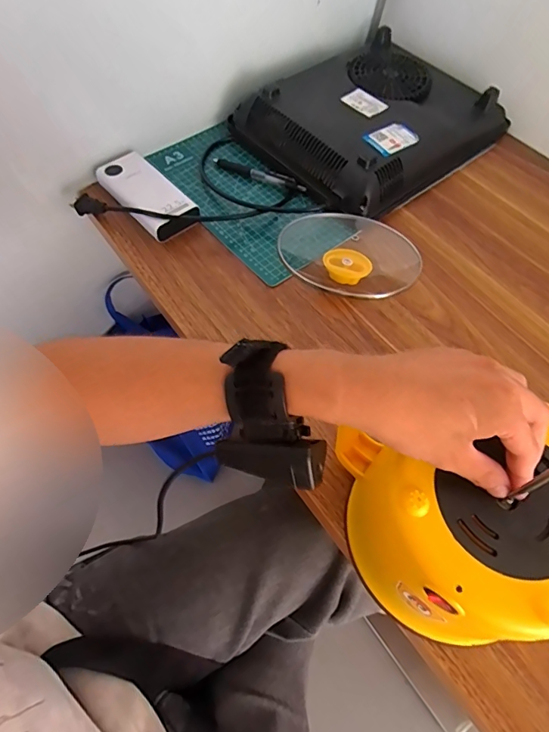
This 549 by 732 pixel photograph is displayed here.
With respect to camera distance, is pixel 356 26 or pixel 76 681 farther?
pixel 356 26

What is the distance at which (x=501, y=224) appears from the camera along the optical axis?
1.927 feet

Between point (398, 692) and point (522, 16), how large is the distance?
4.154ft

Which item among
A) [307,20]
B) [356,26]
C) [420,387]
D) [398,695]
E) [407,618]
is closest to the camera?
[420,387]

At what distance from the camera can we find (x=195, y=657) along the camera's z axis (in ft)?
1.449

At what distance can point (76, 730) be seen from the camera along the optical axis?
1.008 feet

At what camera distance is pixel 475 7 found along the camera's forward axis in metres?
0.660

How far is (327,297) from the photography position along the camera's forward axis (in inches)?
20.04

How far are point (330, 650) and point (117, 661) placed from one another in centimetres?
76.8

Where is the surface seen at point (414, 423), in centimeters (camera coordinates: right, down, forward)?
(7.9, 3.2, 24.4)

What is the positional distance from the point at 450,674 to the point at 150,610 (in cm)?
27.7

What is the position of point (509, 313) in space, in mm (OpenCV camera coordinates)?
(277, -62, 512)

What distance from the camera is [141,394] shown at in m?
0.266

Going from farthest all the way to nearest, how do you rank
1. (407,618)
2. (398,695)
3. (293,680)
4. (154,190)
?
(398,695)
(154,190)
(293,680)
(407,618)

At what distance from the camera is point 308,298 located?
0.514 meters

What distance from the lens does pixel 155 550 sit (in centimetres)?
47.9

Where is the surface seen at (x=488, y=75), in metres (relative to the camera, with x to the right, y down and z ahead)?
(0.337, -0.456, 0.683)

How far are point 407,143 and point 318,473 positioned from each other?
1.595 ft

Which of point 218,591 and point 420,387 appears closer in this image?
point 420,387

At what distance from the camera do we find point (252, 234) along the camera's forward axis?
0.561 m

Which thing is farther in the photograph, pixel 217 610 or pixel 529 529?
pixel 217 610

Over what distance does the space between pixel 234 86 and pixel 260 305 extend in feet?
1.320

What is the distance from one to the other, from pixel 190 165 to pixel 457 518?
0.573m
